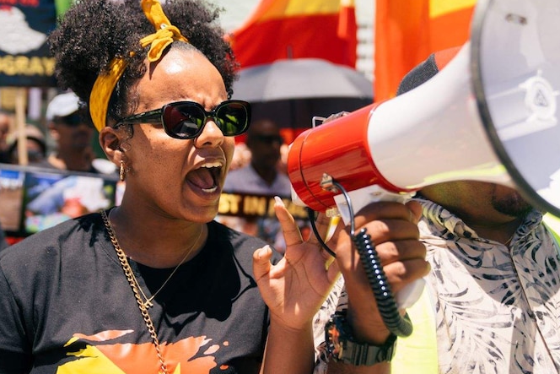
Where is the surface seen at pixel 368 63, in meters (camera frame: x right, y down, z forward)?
(1.53, -2.14, 13.29)

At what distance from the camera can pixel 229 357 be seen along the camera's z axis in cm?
187

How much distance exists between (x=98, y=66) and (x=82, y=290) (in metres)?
0.66

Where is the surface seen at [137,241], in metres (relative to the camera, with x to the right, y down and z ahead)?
(-0.39, 0.15, 2.08)

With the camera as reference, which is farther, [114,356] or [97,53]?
[97,53]

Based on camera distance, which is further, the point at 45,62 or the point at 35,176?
the point at 45,62

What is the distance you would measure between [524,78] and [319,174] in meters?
0.47

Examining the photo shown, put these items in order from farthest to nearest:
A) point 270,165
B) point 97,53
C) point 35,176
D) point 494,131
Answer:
point 270,165, point 35,176, point 97,53, point 494,131

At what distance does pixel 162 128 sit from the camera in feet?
6.42

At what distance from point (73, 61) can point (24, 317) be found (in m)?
0.79

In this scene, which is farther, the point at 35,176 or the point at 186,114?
the point at 35,176

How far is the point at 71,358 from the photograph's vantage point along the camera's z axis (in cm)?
180

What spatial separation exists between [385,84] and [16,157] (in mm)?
3662

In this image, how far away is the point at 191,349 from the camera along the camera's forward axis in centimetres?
187

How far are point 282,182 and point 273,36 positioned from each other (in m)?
1.39

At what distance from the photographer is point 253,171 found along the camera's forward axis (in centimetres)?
516

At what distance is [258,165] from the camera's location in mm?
5200

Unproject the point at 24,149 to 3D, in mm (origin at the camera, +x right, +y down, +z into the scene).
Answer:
(-1755, -261, 5188)

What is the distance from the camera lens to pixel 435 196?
6.42 feet

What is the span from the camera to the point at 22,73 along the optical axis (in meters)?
5.45

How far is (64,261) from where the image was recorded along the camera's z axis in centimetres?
195

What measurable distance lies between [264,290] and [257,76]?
3.94 metres

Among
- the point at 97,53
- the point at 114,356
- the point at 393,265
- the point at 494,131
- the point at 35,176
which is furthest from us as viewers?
the point at 35,176
